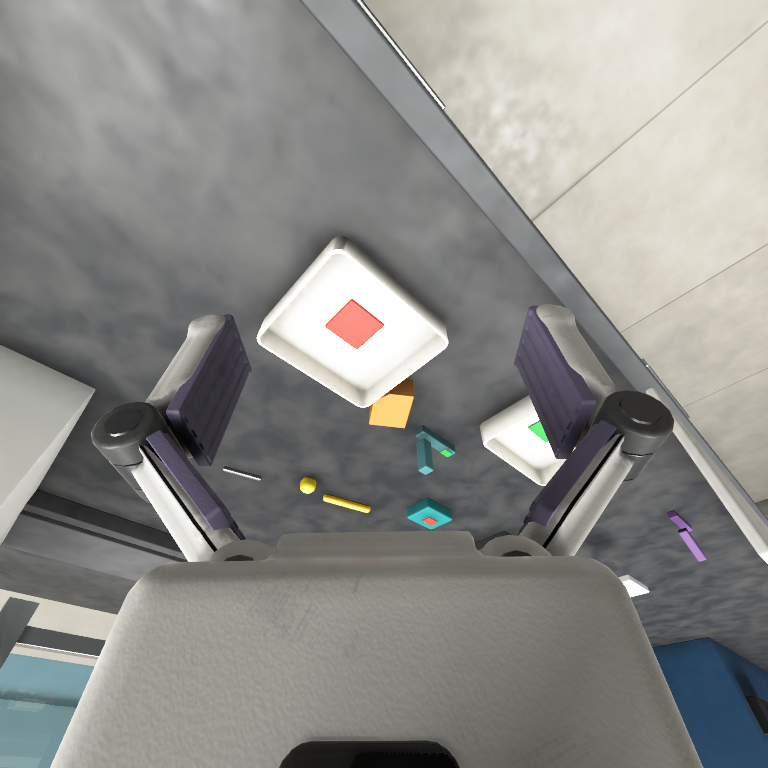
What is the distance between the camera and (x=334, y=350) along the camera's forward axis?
381mm

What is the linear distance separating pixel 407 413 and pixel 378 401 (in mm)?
35

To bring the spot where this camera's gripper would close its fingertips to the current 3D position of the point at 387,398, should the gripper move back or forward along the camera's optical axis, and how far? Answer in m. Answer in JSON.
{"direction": "forward", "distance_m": 0.258}

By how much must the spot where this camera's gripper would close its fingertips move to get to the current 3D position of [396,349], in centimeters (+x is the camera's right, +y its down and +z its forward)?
(1.3, -1.8, 24.4)

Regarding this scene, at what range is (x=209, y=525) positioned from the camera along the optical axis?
0.078m

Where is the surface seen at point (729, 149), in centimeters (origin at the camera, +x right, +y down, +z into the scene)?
(93.1, -63.2, 104.3)

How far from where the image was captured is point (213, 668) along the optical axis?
0.046 meters

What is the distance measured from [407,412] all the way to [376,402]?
36 millimetres

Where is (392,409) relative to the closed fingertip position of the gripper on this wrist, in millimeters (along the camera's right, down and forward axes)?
(10, 43, 269)

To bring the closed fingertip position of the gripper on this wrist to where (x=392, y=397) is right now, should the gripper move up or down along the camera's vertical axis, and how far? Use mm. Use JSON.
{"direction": "down", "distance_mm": 30}

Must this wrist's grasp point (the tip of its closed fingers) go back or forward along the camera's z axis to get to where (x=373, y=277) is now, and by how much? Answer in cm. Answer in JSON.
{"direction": "forward", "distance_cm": 16.3}

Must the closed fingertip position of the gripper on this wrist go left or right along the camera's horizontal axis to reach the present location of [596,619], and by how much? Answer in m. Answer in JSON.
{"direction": "right", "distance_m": 0.028}

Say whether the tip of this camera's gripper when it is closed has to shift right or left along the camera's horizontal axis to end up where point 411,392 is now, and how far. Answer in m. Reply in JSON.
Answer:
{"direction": "right", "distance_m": 0.029}

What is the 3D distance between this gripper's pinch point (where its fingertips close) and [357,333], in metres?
0.231

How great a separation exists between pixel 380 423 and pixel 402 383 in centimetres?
5.2

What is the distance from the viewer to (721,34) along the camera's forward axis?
888 millimetres

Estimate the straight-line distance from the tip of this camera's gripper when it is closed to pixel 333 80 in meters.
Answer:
0.204

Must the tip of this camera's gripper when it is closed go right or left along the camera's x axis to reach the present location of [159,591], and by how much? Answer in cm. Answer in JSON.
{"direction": "left", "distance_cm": 2.9}

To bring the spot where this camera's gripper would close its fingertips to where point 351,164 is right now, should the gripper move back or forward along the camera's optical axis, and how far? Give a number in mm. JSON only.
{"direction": "forward", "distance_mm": 137}

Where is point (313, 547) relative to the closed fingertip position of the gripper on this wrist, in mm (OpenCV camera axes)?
(-10, 42, -74)
